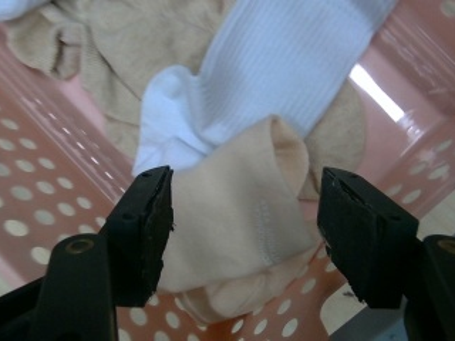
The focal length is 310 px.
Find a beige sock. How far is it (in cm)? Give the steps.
Pixel: (241, 232)
Endpoints: (216, 150), (246, 276)
Size in pixels = √((246 − 216)² + (276 − 150)²) = 130 px
Real size ≈ 5.7 cm
Depth = focal length × real size ÷ size in pixels = 310 × 5.7 ÷ 130 = 13.6 cm
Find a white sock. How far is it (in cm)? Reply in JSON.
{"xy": [289, 46], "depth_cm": 15.6}
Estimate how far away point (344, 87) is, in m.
0.160
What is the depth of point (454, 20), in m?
0.141
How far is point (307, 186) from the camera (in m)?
0.163
